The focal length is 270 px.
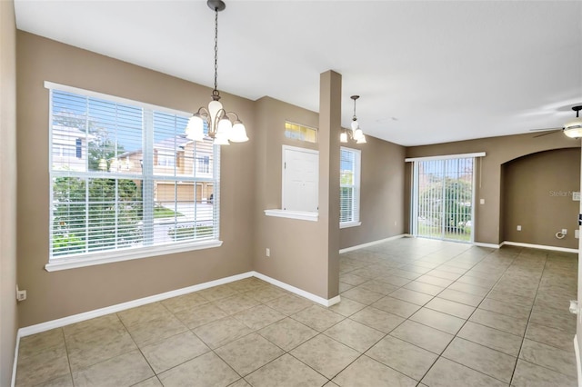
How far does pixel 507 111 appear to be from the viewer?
14.5 ft

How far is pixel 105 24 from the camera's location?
233cm

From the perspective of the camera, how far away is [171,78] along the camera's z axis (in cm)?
332

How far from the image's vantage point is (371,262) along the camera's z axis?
500cm

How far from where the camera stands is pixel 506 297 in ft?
11.2

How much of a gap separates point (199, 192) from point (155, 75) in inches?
58.4

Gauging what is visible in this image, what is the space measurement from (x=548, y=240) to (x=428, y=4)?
22.8 ft

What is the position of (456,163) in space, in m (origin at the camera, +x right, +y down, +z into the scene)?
(4.30, -0.79, 7.00)

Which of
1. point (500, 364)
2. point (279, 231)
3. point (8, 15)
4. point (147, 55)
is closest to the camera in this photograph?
point (8, 15)

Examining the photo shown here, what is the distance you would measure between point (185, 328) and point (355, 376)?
162 cm

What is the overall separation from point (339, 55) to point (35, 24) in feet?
8.98

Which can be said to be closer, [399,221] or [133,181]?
[133,181]

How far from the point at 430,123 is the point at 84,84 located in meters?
5.46

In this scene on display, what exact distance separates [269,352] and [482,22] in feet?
10.6

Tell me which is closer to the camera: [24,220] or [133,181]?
[24,220]

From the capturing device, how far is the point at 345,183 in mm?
5914

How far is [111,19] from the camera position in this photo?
2.26 m

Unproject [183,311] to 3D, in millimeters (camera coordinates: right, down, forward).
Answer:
(-1184, 1294, 2965)

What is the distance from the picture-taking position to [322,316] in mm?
2883

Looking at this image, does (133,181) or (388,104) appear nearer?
(133,181)

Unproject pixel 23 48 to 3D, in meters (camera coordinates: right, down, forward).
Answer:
(-2.38, -1.29, 2.40)

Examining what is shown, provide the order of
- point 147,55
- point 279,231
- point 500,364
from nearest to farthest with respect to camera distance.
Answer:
point 500,364 < point 147,55 < point 279,231

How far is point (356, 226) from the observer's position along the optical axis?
608 centimetres
